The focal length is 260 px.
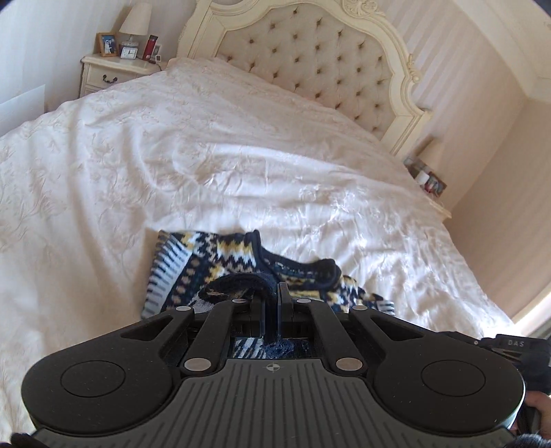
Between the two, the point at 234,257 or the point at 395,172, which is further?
the point at 395,172

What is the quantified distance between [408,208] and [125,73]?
65.07 inches

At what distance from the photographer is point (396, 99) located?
4.339 feet

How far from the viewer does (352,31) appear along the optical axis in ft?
3.718

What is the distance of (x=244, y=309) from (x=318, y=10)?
1.695m

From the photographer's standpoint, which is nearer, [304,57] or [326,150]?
[326,150]

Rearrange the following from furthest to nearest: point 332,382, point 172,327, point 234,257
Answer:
point 234,257 → point 172,327 → point 332,382

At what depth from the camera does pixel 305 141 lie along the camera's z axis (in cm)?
100.7

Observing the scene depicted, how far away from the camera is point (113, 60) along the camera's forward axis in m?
1.065

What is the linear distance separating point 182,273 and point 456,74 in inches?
78.10

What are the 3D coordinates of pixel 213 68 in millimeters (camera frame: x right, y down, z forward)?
(-307, -844, 1128)

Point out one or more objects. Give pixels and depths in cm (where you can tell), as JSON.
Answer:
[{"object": "small cream nightstand", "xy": [114, 74], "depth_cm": 109.7}, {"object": "bed", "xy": [240, 145], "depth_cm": 67.6}, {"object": "little clock", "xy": [128, 52], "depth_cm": 112.4}, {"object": "lamp", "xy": [136, 20]}, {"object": "small knitted sweater", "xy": [220, 261], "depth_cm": 37.6}]

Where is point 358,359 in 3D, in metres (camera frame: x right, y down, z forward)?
(0.024, 0.036, 0.062)

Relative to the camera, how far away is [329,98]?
139.6 cm

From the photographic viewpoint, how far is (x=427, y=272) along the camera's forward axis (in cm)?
66.5

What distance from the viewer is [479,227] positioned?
150.3 centimetres

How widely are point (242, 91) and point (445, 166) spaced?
1562mm

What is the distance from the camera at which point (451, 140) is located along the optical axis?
4.837 feet
